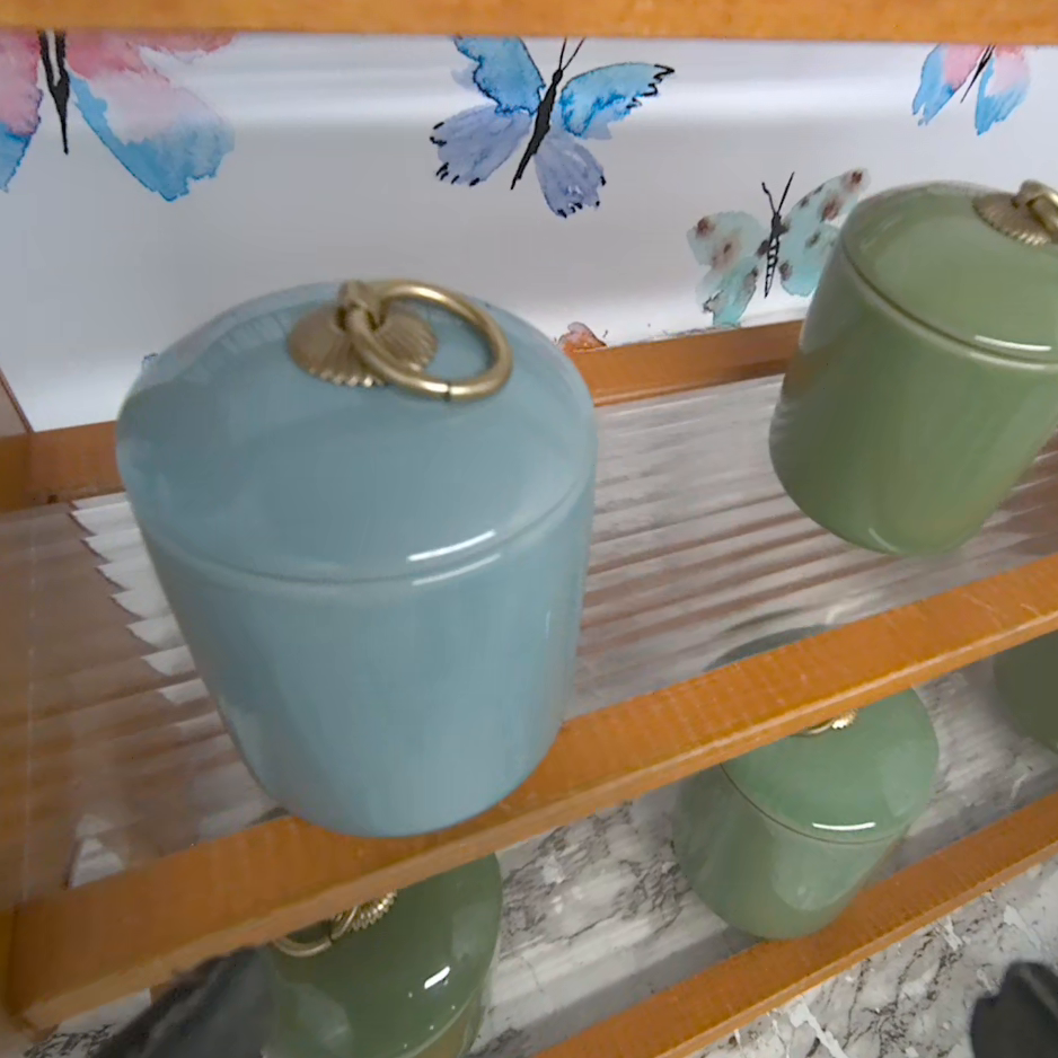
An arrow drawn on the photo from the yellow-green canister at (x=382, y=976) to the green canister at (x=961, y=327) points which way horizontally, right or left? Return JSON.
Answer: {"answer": "right"}
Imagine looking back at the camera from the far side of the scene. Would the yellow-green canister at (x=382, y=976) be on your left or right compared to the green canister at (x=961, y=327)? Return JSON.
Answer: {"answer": "right"}
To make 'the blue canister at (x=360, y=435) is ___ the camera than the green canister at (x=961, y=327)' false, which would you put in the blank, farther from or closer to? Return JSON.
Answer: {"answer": "farther from"}
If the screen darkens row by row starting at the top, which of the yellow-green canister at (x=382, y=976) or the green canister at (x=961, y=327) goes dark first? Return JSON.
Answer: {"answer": "the green canister"}
